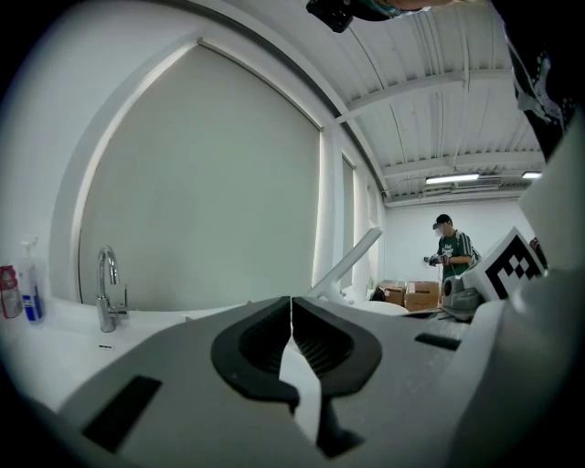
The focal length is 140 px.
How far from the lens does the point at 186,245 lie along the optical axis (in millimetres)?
552

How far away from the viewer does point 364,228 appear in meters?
2.072

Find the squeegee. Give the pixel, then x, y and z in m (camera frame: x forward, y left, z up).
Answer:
[347,264], at (0.191, -0.080, -0.047)

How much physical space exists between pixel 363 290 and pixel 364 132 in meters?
2.527

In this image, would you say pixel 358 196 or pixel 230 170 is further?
pixel 358 196

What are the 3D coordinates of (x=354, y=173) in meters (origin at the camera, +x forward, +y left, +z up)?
(2.139, -1.038, 1.011)

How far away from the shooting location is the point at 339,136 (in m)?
1.463

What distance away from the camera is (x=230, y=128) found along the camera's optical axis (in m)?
0.686

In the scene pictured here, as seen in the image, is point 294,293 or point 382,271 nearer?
point 294,293

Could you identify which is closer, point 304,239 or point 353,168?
point 304,239

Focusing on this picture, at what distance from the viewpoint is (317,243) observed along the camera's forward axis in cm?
126.9

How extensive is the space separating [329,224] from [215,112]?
1205mm

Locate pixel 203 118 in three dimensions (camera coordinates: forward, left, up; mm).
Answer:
(557, 503, 639)

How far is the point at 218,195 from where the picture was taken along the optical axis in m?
0.668

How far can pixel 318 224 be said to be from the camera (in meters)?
1.294

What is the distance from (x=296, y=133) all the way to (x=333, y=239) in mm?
1034

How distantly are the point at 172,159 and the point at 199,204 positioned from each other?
261 mm

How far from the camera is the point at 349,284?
1934mm
